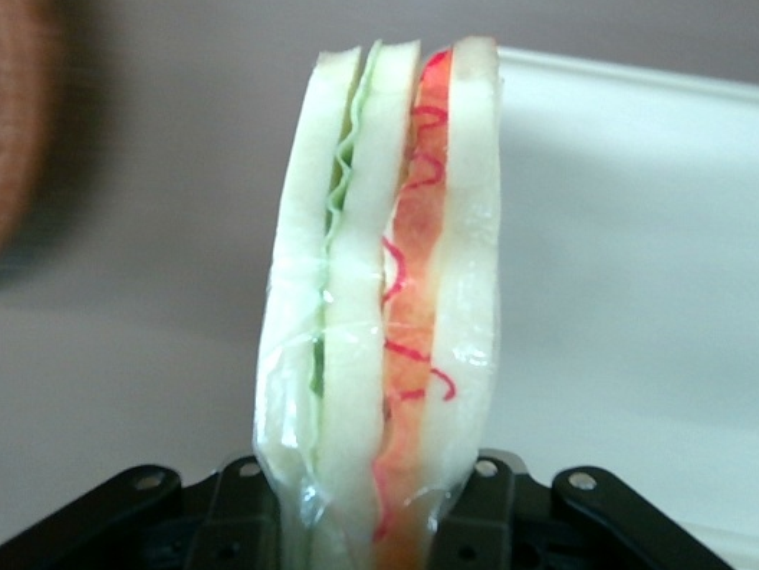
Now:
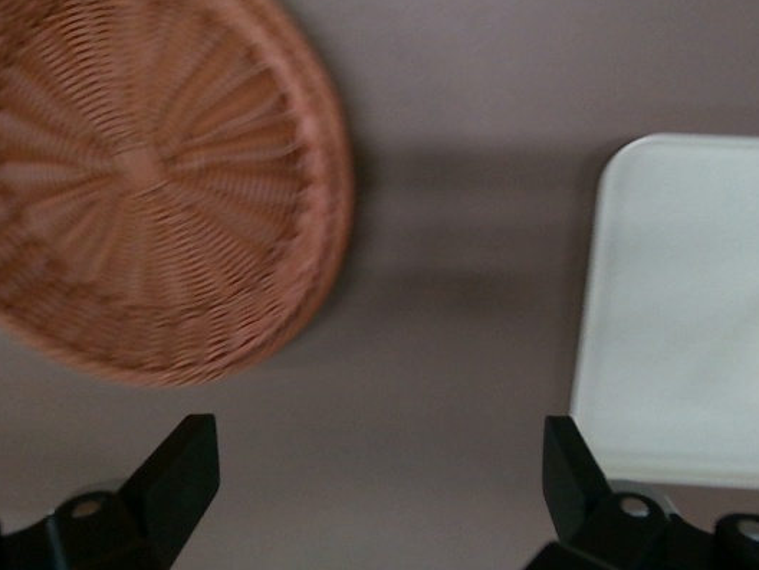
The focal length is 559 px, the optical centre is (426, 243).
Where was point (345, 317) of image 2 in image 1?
[100, 256]
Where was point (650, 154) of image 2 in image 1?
hidden
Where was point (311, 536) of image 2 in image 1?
hidden
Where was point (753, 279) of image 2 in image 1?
[619, 273]
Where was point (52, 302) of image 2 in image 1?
out of view
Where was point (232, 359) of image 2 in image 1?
out of view
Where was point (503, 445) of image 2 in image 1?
hidden
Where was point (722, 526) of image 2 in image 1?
on the gripper
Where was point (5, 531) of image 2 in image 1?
on the gripper
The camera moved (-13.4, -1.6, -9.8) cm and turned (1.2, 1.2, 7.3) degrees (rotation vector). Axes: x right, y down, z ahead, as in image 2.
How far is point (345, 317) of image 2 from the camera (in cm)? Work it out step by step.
Match in image 1: (100, 256)
Lens distortion: small
With the camera's turn undone = (100, 256) rotated by (-1.2, -1.2, -7.3) degrees = (89, 311)
Disparity in x = 89 - 345 = -256 px
Pixels from centre = 89 - 426 = -337 px
Depth = (focal length · move right - pixels from centre · move ahead) / disparity = (559 · (-13.4) - (-337) · (-9.8)) / (-256) = (-7490.6 - 3302.6) / (-256) = -10793.2 / (-256) = 42.2 cm
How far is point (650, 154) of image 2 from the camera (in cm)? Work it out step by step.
Match in image 1: hidden, so can't triangulate
Estimated depth ≈ 36.7 cm
